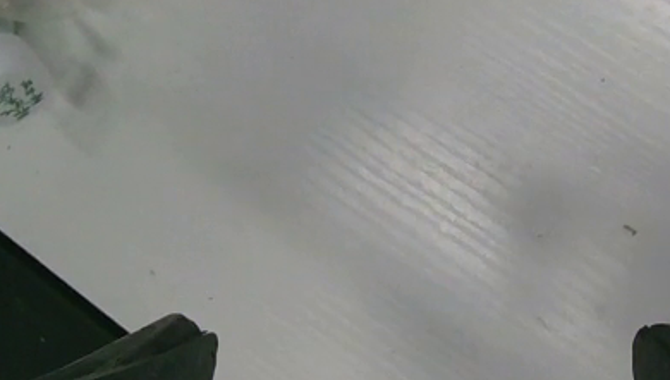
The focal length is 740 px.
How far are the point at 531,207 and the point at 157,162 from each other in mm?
150

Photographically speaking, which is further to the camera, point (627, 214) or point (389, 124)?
point (389, 124)

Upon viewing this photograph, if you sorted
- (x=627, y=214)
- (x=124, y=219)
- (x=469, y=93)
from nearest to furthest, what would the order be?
(x=627, y=214), (x=469, y=93), (x=124, y=219)

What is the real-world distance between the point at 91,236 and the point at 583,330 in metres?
0.205

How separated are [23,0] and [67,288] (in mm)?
121

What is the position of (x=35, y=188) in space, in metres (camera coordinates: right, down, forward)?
(-0.126, 0.000, 0.335)

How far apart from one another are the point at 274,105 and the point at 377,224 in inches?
2.25

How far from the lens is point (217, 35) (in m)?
0.282

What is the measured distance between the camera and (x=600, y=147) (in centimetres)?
21.8

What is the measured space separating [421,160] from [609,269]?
7.0cm

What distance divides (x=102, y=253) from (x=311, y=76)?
124 millimetres

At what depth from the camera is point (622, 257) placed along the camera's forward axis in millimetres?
217

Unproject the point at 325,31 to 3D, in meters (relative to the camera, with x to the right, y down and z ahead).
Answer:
(-0.002, -0.054, 0.260)

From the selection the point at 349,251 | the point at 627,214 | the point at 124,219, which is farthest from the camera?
the point at 124,219

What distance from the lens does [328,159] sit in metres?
0.264

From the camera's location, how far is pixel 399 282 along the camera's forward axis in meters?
0.255

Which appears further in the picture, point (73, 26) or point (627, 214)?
point (73, 26)

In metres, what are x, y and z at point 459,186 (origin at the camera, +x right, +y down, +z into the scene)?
(0.041, -0.001, 0.241)

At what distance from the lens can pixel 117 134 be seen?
0.310m

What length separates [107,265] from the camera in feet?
1.051

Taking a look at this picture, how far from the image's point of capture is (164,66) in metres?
0.295

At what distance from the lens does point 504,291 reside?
0.237m

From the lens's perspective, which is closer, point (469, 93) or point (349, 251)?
point (469, 93)
